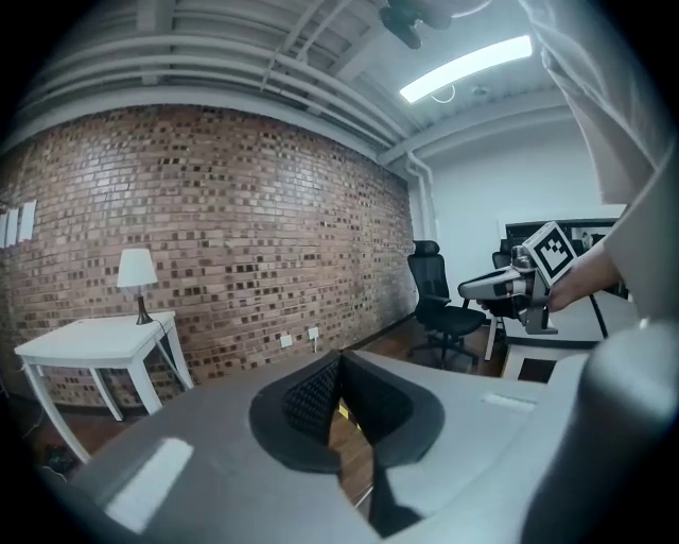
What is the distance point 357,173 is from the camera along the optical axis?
172.4 centimetres

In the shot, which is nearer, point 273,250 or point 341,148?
point 273,250

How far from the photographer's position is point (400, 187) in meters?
2.349

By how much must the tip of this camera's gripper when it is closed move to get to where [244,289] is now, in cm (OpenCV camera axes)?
(-66.6, 7.4, 91.2)

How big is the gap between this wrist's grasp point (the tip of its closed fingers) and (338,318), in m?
1.485

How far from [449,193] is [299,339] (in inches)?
104.83

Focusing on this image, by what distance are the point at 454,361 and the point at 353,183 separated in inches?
85.10

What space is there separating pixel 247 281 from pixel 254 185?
2.366 feet

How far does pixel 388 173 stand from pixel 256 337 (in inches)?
104.35

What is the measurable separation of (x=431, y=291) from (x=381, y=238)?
0.890m

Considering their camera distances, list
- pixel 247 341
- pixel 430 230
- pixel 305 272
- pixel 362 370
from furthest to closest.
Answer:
pixel 430 230
pixel 305 272
pixel 247 341
pixel 362 370

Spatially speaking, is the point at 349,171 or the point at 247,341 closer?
the point at 247,341

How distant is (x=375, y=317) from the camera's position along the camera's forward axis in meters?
1.880

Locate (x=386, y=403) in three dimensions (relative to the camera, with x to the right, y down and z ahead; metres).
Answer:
(0.023, 0.063, 0.062)

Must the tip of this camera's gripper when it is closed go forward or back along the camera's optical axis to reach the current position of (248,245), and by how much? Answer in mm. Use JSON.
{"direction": "forward", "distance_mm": 933}

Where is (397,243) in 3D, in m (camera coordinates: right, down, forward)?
(0.845, -0.395, 2.205)

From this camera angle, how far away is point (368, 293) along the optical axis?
71.04 inches

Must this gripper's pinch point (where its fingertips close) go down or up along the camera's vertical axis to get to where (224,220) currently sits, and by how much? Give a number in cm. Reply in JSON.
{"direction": "up", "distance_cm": 40.2}

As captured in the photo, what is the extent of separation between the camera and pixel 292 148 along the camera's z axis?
4.009 ft

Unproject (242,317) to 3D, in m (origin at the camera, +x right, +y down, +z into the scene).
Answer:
(-0.676, 0.323, 1.005)

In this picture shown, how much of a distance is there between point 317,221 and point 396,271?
4.392ft

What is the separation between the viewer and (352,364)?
92 millimetres

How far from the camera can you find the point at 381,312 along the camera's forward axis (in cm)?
196.0

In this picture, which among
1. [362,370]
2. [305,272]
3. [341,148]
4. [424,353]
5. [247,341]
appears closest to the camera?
[362,370]

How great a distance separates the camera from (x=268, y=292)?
113.2cm

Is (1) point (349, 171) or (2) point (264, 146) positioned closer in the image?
(2) point (264, 146)

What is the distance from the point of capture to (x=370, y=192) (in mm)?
1864
